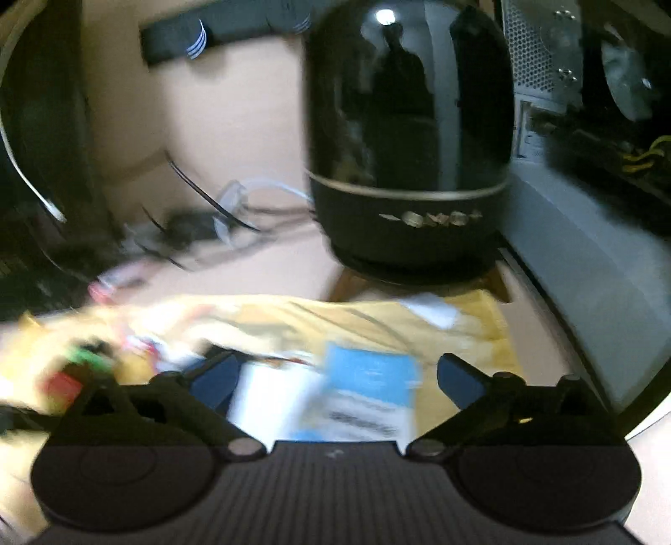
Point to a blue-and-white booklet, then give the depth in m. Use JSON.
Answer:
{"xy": [369, 390], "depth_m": 0.200}

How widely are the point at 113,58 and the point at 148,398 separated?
541 mm

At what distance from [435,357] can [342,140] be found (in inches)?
7.91

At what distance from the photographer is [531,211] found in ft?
0.960

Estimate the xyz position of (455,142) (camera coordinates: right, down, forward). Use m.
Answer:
(0.088, -0.102, 0.204)

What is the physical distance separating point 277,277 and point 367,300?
12.0 cm

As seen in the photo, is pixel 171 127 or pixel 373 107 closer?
pixel 373 107

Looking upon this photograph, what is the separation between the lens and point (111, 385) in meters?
0.067

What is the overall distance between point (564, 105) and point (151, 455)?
471 mm

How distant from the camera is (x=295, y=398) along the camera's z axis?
0.728 ft

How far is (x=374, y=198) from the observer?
0.726 feet

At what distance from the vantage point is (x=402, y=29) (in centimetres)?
16.8

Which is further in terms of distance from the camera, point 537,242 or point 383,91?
point 537,242

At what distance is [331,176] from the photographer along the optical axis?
239 mm

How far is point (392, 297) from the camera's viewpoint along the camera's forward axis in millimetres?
336

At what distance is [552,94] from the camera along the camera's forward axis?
0.278m

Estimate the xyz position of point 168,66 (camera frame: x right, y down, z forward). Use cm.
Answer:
(-24.9, -31.9, 33.6)

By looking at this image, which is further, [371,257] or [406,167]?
[371,257]

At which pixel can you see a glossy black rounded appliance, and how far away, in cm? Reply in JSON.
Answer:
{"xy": [411, 138], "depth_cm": 20.8}
